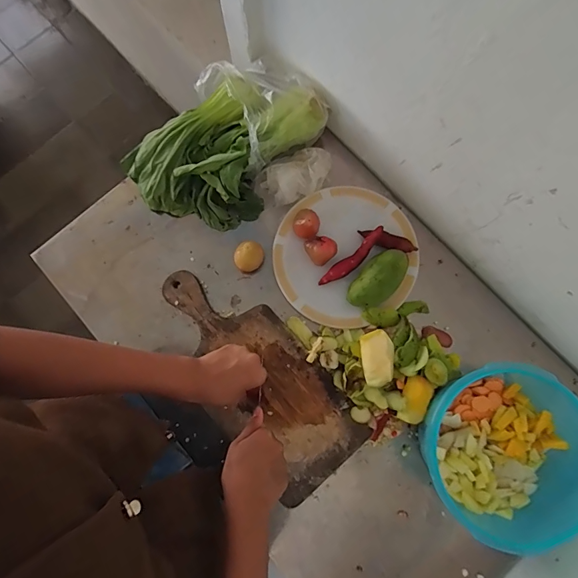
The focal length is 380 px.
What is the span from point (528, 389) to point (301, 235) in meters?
0.387

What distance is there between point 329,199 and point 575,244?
1.070 feet

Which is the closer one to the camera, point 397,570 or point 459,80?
point 459,80

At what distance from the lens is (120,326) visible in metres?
0.587

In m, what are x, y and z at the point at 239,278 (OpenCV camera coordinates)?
(-0.079, -0.017, 0.607)

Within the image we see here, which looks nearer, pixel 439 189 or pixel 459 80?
pixel 459 80

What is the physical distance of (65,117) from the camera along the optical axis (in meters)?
1.504

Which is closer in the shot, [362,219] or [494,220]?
[494,220]

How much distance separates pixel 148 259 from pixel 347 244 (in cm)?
32.0

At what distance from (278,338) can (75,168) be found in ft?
4.493

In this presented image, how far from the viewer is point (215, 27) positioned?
2.723 ft

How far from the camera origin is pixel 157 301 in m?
0.599

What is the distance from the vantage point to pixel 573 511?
433mm

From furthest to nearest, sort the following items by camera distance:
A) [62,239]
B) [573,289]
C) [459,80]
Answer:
[62,239]
[573,289]
[459,80]

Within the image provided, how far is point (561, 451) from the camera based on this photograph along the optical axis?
498mm

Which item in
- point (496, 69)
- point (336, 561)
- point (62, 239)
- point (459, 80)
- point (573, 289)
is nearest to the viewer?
point (496, 69)

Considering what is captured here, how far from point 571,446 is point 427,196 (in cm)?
37.9

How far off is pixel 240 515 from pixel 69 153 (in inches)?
61.97

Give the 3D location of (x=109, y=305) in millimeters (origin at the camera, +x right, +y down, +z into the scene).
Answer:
(-281, 25, 593)

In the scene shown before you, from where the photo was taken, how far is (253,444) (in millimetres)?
460

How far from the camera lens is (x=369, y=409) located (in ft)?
1.785

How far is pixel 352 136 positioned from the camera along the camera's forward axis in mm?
596

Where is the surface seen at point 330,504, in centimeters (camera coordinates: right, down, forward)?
(5.8, 30.3, 53.4)
